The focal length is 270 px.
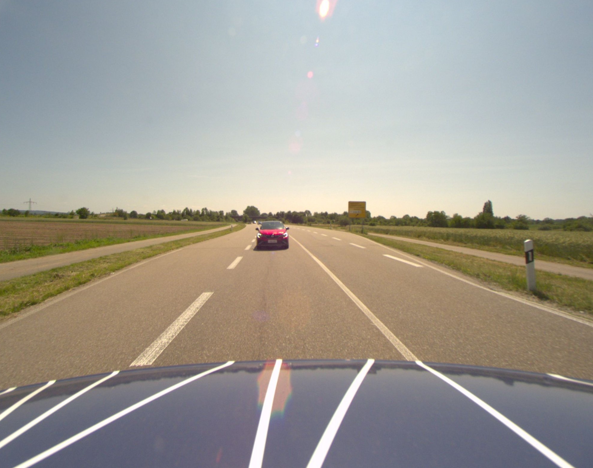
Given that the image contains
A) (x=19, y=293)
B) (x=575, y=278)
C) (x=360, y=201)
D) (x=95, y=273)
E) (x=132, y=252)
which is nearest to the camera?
(x=19, y=293)

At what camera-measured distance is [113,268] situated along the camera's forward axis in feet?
32.3

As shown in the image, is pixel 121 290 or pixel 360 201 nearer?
pixel 121 290

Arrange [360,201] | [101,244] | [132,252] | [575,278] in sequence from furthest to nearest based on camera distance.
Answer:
1. [360,201]
2. [101,244]
3. [132,252]
4. [575,278]

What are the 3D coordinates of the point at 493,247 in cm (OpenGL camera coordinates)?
(1475, -96, -2156)

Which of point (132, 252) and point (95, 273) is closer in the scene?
point (95, 273)

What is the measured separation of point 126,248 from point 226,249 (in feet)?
23.0

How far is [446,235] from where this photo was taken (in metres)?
28.7

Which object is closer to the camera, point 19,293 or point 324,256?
point 19,293

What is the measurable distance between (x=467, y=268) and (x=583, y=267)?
25.0ft

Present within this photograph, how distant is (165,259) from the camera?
1215 cm

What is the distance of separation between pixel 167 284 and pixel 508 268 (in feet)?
43.7

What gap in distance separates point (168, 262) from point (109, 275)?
9.78 ft

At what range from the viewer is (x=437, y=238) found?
98.8ft

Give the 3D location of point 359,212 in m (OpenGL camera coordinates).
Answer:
(8.65, 2.97, -38.49)

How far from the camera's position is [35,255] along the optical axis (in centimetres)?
1180

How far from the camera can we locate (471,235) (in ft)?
81.5

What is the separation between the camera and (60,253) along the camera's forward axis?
13.3m

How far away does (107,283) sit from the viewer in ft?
25.1

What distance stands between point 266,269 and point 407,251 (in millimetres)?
8329

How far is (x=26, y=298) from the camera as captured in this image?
6.13 metres

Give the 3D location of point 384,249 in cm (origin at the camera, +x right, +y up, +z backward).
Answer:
(459, -82, -1468)

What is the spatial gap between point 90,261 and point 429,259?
14425 millimetres
